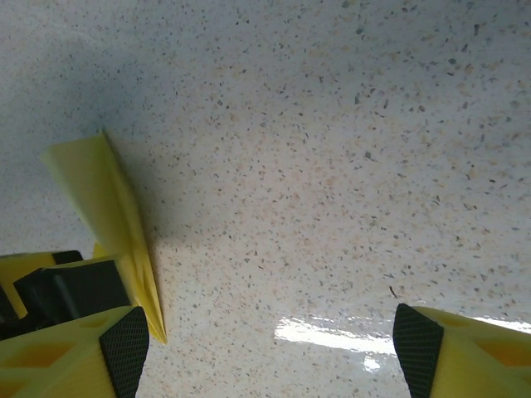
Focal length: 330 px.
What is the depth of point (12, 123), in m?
0.405
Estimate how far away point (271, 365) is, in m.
0.231
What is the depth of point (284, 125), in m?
0.206
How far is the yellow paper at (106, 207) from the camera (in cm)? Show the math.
True size ≈ 17.2 cm
Opposite edges: (71, 142), (160, 306)
Apparent size = √((160 - 71)² + (306 - 142)²) = 187 px
Depth = focal length · true size / apparent size = 330 · 17.2 / 187 = 30.4 cm
